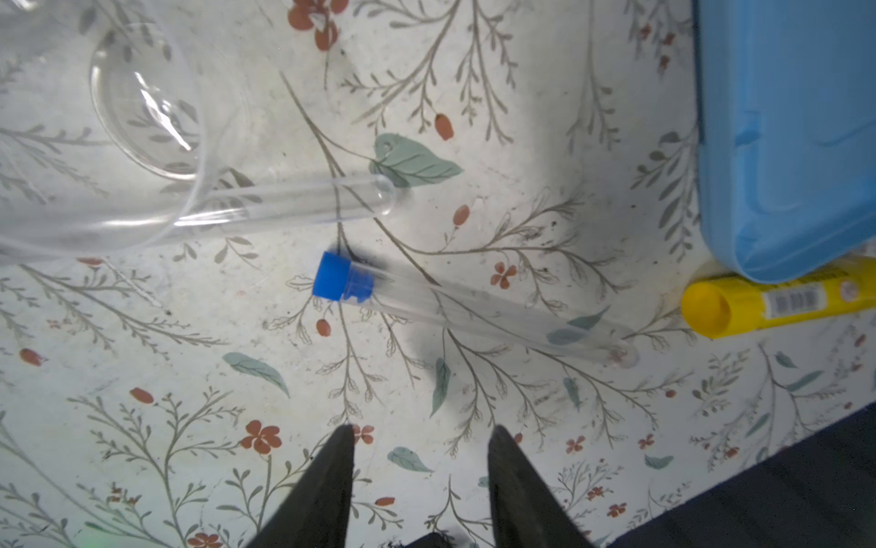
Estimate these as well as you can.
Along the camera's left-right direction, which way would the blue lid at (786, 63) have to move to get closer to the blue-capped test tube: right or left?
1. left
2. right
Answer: 1
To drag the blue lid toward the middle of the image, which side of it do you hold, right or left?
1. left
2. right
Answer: 1
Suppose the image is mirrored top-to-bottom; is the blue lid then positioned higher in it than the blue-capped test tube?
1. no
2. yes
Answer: 1
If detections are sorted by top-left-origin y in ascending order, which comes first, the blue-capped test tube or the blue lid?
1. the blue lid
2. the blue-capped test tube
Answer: 1
